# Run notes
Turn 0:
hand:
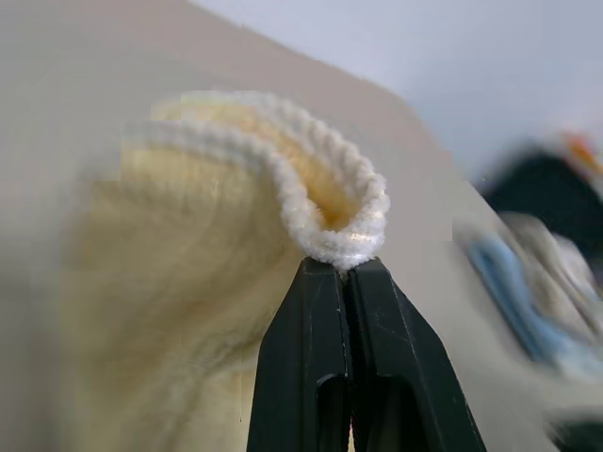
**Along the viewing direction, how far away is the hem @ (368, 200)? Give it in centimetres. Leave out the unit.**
9

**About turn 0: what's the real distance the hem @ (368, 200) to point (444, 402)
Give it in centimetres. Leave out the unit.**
5

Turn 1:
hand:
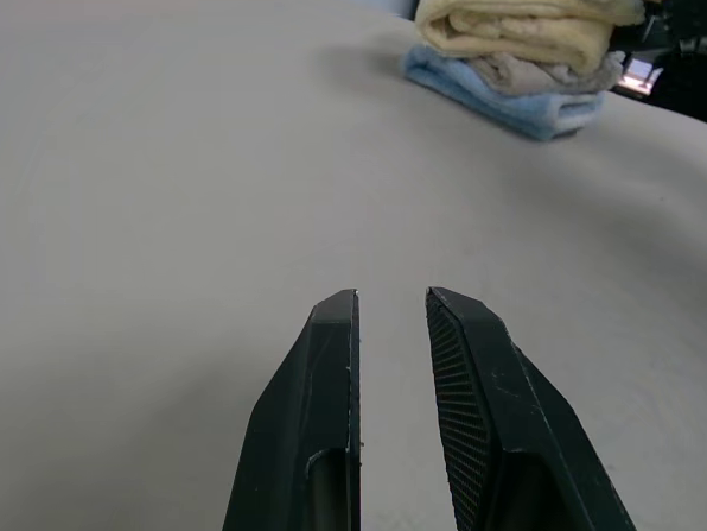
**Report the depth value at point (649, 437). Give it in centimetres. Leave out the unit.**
18

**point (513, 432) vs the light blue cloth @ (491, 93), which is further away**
light blue cloth @ (491, 93)

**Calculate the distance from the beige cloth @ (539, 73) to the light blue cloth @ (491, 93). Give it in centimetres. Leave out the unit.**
4

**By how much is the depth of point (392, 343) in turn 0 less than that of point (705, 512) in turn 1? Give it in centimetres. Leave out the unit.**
9

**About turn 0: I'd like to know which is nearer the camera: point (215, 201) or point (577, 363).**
point (215, 201)

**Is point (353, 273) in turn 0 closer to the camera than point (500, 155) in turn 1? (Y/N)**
Y

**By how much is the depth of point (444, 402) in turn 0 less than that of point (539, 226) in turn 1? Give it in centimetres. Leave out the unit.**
22

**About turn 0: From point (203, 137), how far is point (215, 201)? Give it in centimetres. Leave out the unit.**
2

